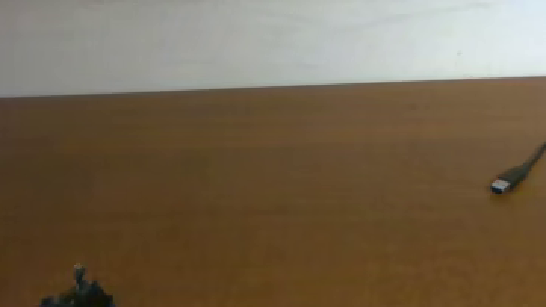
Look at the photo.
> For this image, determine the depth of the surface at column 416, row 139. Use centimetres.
Maybe 47.8 centimetres.
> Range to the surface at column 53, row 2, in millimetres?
Roughly 621 millimetres from the viewpoint.
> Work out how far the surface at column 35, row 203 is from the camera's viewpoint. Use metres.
Approximately 0.466 metres.
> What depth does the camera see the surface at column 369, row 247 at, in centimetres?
The surface at column 369, row 247 sits about 35.4 centimetres away.
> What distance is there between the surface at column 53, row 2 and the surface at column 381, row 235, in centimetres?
The distance is about 48.7 centimetres.
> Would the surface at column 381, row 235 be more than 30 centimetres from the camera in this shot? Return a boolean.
True
